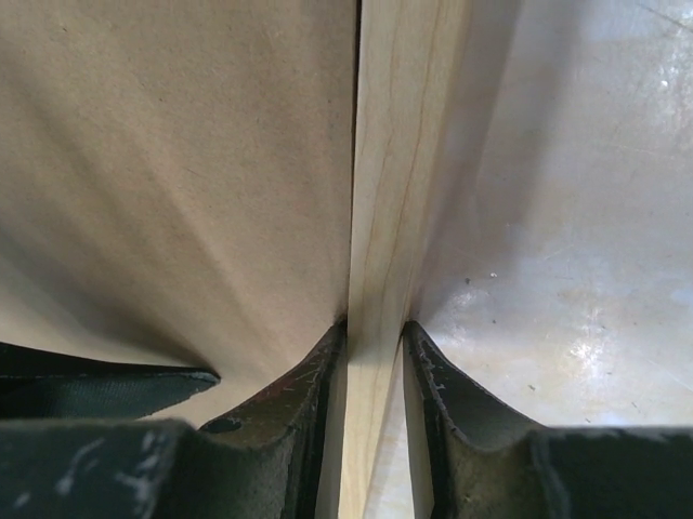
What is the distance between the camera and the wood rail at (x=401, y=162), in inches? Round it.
4 in

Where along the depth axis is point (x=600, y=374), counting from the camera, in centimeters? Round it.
14 cm

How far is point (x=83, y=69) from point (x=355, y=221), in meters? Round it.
0.07 m

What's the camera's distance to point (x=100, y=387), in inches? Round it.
7 in

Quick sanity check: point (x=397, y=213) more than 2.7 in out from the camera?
yes

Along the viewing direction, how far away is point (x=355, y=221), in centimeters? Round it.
11 cm

